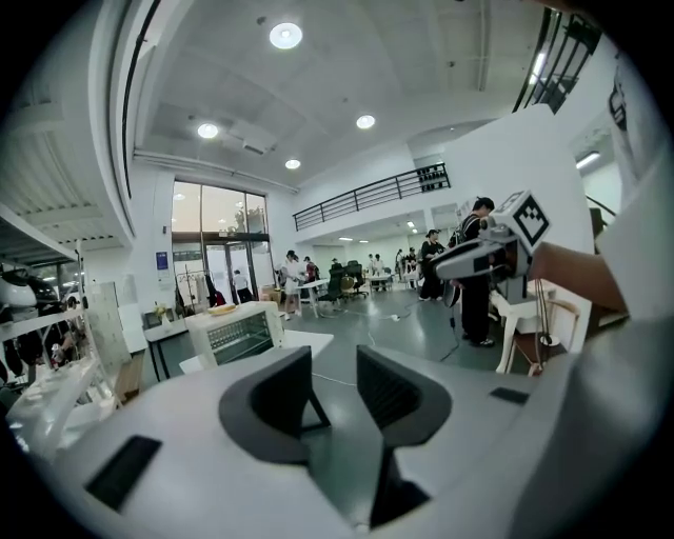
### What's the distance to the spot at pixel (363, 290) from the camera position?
5.48 meters

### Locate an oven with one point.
(234, 332)

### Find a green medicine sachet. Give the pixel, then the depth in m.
no green medicine sachet in view

